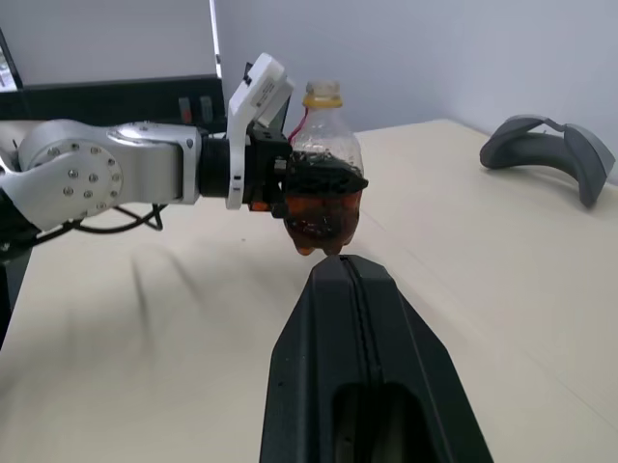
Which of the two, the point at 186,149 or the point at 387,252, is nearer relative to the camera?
the point at 186,149

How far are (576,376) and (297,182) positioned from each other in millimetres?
247

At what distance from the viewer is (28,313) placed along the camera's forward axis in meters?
0.342

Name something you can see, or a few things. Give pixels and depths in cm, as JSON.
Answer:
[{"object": "bottle", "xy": [326, 218], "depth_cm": 31.2}]

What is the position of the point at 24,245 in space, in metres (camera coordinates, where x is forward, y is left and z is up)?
(0.259, 0.185, -0.009)

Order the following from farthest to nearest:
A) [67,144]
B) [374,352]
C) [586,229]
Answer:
1. [586,229]
2. [67,144]
3. [374,352]

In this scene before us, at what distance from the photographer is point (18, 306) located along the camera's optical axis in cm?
34.9

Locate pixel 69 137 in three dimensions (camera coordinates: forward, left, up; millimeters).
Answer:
(240, 144, 58)

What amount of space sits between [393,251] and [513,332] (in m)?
0.138

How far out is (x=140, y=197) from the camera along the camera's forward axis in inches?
11.04

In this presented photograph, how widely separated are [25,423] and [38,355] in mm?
61

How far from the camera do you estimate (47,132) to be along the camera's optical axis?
242 millimetres

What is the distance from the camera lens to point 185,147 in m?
0.279

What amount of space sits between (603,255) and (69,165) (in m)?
0.500

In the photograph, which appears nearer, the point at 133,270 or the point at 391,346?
the point at 391,346

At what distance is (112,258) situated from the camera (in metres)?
0.407

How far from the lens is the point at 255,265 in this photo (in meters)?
0.390

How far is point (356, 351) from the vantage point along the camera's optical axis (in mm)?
63
